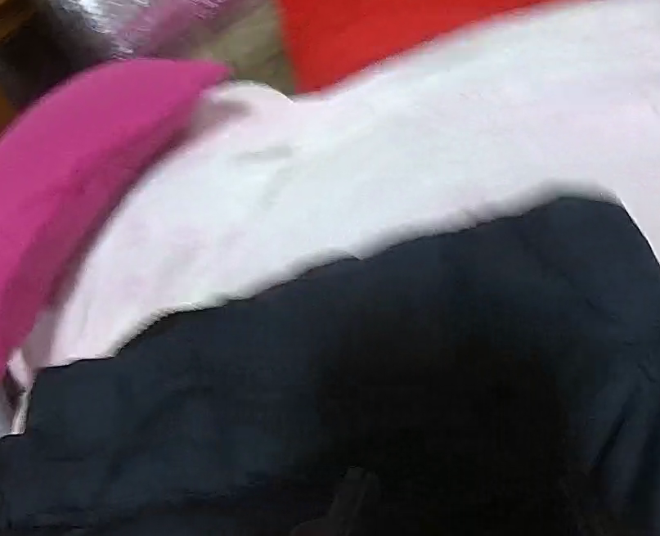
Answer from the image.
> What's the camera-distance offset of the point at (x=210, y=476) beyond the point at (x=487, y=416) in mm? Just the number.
31
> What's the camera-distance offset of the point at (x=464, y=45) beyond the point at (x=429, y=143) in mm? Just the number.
99
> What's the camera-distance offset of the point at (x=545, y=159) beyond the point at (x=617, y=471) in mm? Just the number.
177
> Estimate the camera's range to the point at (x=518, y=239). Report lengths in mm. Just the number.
164
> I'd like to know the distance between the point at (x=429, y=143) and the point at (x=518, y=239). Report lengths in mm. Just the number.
214
